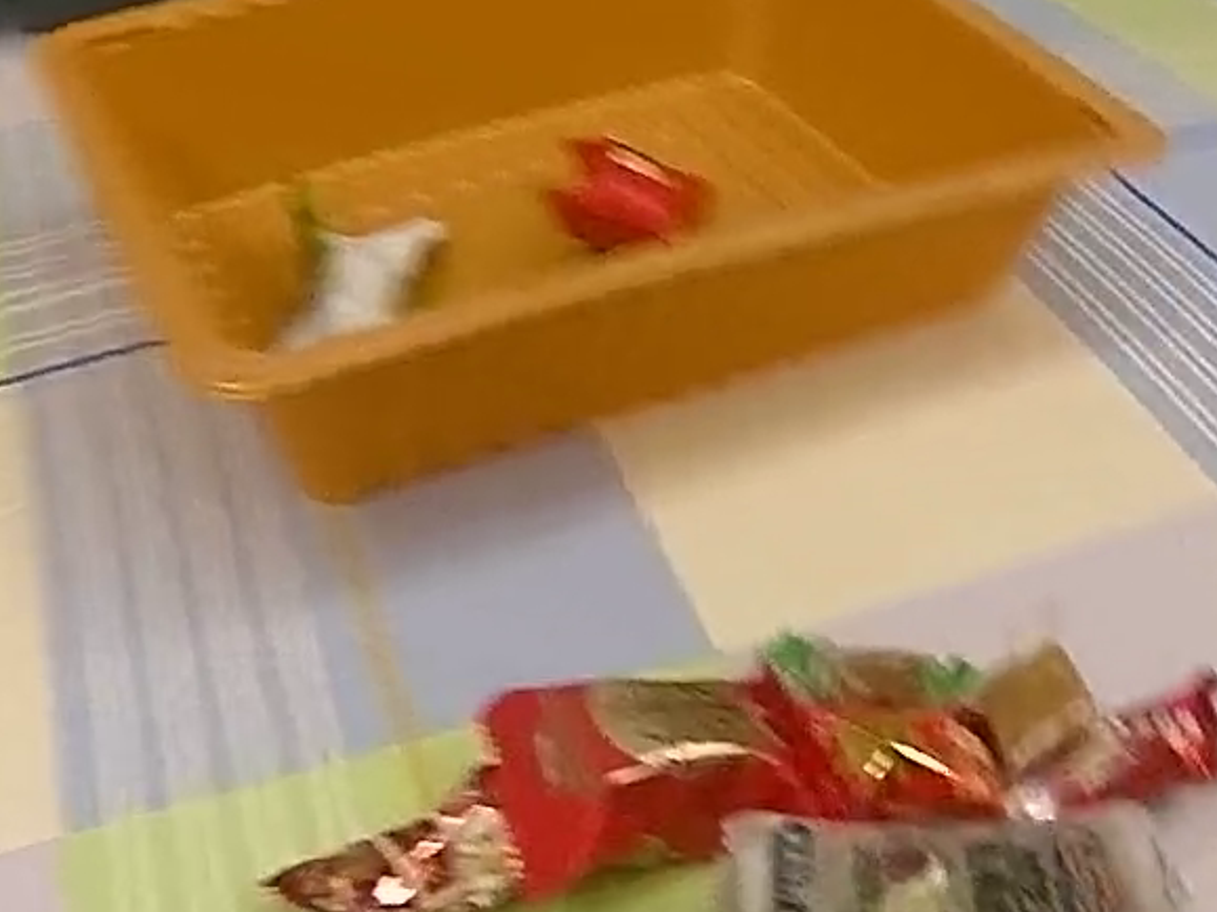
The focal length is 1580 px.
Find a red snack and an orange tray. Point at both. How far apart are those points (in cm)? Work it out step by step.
Red snack: at (604, 770), depth ≈ 28.2 cm
Orange tray: at (768, 68), depth ≈ 53.3 cm
Gap across the image ≈ 22.8 cm
Depth gap = 53.3 - 28.2 = 25.1 cm
Total distance = √(gap across the image² + depth gap²) = √(22.8² + 25.1²) = 33.9 cm
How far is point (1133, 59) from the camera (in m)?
0.592
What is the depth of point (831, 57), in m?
0.506
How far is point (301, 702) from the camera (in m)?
0.331
